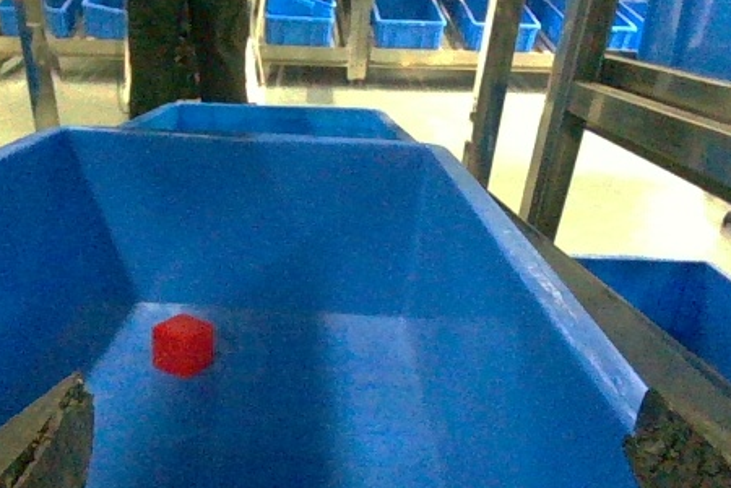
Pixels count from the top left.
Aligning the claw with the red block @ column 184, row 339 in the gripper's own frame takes 11 centimetres to the left and 24 centimetres down.
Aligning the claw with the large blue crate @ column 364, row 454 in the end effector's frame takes 3 centimetres to the right and 27 centimetres down.
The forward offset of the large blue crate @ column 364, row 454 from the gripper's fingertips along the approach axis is 24 centimetres.
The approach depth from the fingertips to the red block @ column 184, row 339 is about 32 centimetres.
